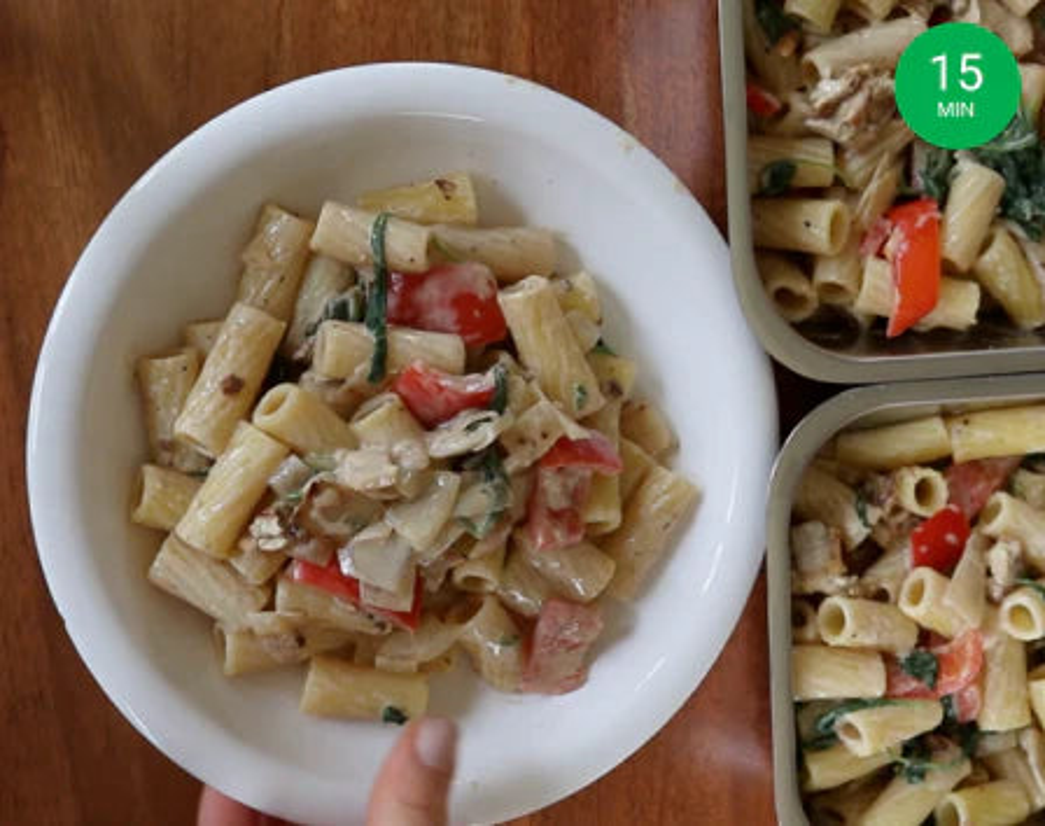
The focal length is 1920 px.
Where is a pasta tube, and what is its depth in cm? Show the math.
Pixel: (229, 379)
Opposite edges: (197, 446), (262, 311)
Size in the image = √((262 - 197)² + (446 - 311)²) = 150 px
True size ≈ 4.4 cm
Distance from the camera = focal length × true size / size in the image = 1920 × 4.4 / 150 = 56.3 cm
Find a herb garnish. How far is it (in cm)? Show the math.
Pixel: (379, 302)
Opposite edges: (374, 383), (381, 213)
Size in the image = √((381 - 374)² + (383 - 213)²) = 170 px
True size ≈ 5.0 cm
Distance from the camera = focal length × true size / size in the image = 1920 × 5.0 / 170 = 56.5 cm
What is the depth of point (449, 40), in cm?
59.9
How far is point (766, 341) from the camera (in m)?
0.558
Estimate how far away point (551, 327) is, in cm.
55.9
